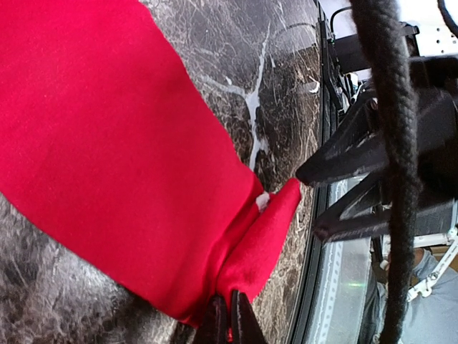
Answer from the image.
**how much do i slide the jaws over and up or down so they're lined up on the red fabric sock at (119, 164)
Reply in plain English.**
It needs 1.3 inches to the left and 2.3 inches up.

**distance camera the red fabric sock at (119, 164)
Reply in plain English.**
2.8 inches or so.

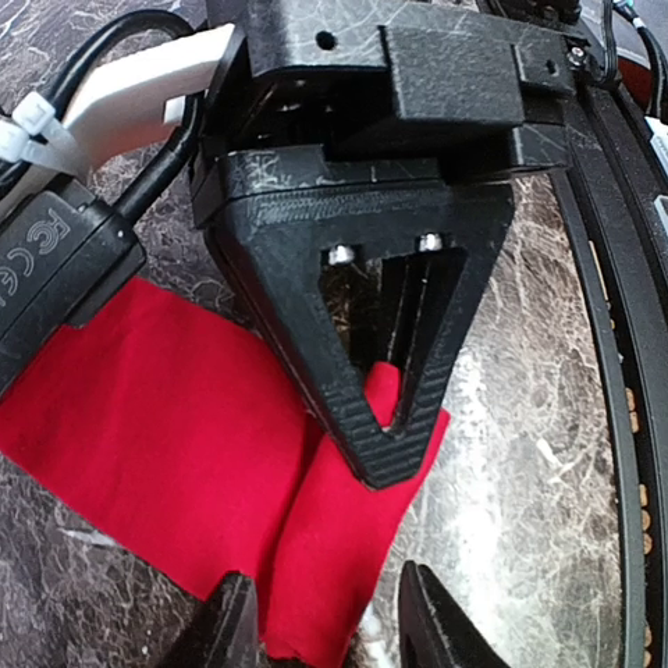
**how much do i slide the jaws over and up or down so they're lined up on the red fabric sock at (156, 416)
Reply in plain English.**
It needs 2.0 inches to the left and 0.1 inches up.

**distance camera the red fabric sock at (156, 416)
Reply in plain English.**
5.6 inches or so.

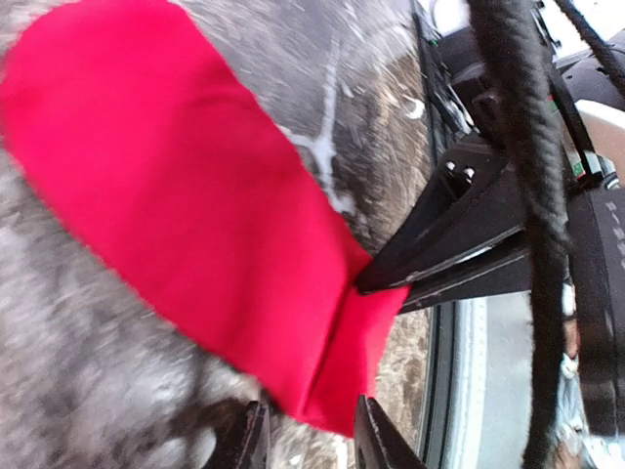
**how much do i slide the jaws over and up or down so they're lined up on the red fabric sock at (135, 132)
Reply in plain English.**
It needs 2.0 inches to the left and 3.0 inches up.

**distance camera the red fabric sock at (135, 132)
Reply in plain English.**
3.3 inches or so.

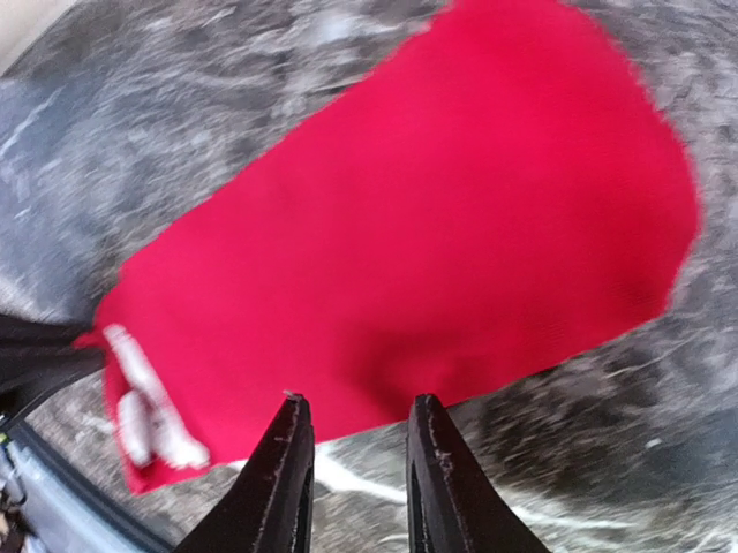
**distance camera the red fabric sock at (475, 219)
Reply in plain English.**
3.3 inches or so.

